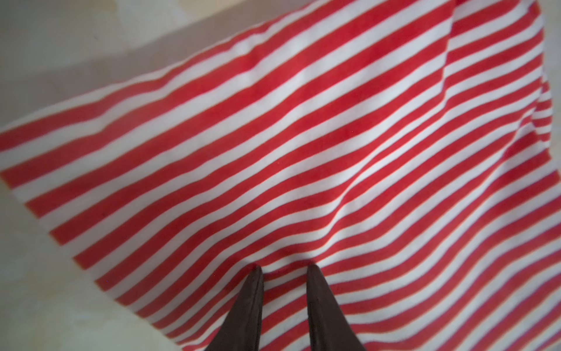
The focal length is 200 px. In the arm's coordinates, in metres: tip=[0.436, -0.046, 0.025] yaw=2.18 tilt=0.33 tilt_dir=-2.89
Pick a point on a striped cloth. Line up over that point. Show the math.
Striped cloth: at (343, 142)
Where the gripper would land: (281, 282)
Error right in the picture ≈ 0.025 m
Error up in the picture ≈ 0.063 m
Picture right, in the arm's axes = (cos(yaw), sin(yaw)) = (cos(2.18), sin(2.18)) = (-0.572, 0.820)
Picture up, in the arm's axes = (-sin(yaw), cos(yaw)) = (-0.820, -0.572)
Move = error right × picture right + error up × picture up = 0.025 × (-0.572, 0.820) + 0.063 × (-0.820, -0.572) = (-0.066, -0.016) m
Goal = tip + move = (0.436, -0.046) + (-0.066, -0.016) = (0.370, -0.062) m
Distance to move = √((-0.066)² + (-0.016)²) = 0.068 m
Already lined up (within 0.02 m)? 0.068 ≥ 0.02, so no
